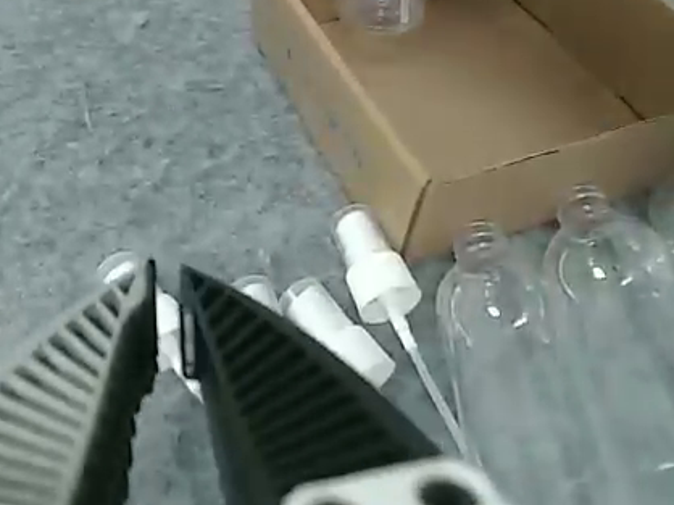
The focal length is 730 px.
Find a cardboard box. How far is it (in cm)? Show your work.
Pixel: (342, 118)
Edges: (301, 116), (672, 8)
Size in the image = √((672 − 301)² + (116 − 8)²) = 386 px
Physical size ≈ 18.3 cm
Depth = focal length × physical size ÷ size in the image = 730 × 18.3 ÷ 386 = 34.6 cm
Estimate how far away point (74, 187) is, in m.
0.344
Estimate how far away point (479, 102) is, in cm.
38.8
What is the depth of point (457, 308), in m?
0.279
